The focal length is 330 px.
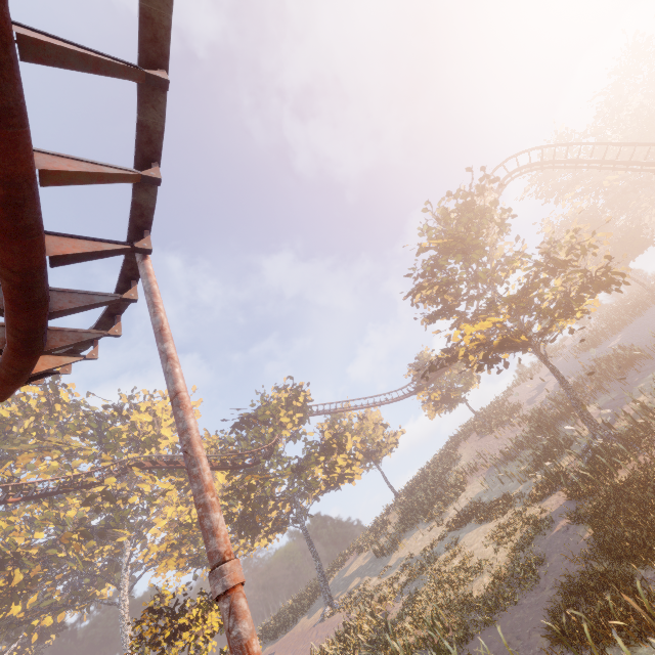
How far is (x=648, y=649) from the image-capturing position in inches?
268

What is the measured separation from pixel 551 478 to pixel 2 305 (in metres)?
22.6

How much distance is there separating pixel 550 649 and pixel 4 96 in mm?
13986

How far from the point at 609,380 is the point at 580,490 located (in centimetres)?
1491

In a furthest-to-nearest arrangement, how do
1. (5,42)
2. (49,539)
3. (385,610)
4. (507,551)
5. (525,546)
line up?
(49,539), (385,610), (507,551), (525,546), (5,42)

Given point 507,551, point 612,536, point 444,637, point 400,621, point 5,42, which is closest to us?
point 5,42

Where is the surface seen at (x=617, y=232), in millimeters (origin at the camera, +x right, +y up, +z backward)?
(42663, 13920, -48156)

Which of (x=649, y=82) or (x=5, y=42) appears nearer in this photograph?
(x=5, y=42)

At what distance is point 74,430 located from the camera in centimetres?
3650

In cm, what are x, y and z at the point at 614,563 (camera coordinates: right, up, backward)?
(845, -694, -964)

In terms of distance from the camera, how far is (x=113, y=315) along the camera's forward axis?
17.3ft

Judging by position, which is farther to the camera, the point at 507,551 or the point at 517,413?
the point at 517,413

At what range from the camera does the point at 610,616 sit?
25.3 feet

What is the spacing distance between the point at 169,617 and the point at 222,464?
14541 millimetres

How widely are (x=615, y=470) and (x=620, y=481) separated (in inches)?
88.1

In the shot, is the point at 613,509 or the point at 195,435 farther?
the point at 613,509

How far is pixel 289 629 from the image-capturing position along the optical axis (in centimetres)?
3125

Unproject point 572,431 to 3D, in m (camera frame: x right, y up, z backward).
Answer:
(15.85, -6.72, -21.17)

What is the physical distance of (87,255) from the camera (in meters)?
3.54

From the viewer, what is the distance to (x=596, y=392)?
23.1 meters

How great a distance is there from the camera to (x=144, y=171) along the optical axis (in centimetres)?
338

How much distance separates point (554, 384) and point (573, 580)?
3226 centimetres

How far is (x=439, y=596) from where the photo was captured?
52.5 ft
